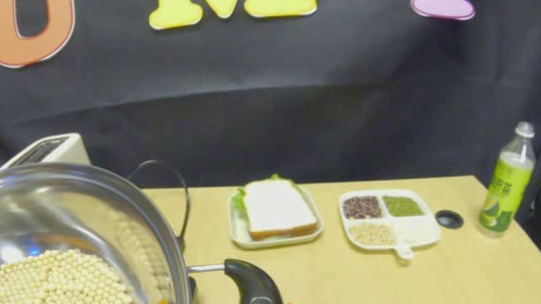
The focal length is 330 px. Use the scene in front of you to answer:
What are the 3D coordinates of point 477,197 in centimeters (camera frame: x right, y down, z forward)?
(43.5, 9.0, 56.8)

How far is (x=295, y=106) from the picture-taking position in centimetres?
72.5

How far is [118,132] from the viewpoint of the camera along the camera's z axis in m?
0.701

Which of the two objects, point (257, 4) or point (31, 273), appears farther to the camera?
point (257, 4)

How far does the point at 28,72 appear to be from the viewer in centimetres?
58.7

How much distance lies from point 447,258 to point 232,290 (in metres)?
0.331

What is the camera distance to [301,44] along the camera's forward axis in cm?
67.3

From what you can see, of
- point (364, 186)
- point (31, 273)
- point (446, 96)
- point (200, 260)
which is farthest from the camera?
point (446, 96)

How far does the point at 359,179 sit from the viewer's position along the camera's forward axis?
2.632 feet

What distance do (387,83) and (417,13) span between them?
21.3 cm

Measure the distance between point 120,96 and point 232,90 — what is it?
0.252 meters

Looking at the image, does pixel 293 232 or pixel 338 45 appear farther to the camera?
pixel 338 45

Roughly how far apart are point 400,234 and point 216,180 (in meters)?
0.466

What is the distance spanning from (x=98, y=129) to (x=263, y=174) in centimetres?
41.6

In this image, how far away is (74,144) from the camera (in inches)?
21.14

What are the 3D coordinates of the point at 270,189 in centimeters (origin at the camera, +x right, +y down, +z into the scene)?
(0.1, 7.4, 57.4)

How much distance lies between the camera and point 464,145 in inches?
30.30

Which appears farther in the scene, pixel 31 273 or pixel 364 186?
pixel 364 186

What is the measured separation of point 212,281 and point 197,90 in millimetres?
464

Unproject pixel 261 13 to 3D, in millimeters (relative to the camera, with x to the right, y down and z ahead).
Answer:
(-9, -341, 645)

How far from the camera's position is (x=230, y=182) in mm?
785

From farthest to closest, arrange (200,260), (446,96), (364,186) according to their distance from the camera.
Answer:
1. (446,96)
2. (364,186)
3. (200,260)

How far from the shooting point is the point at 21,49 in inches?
22.16
